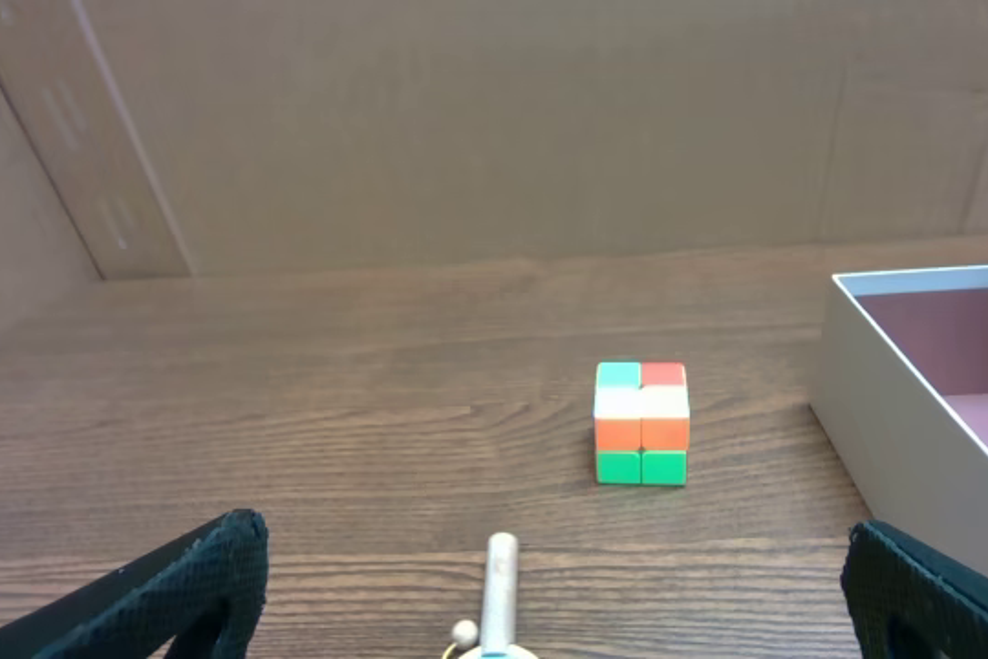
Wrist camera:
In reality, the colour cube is 0.048 metres wide.
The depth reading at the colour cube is 0.321 metres.
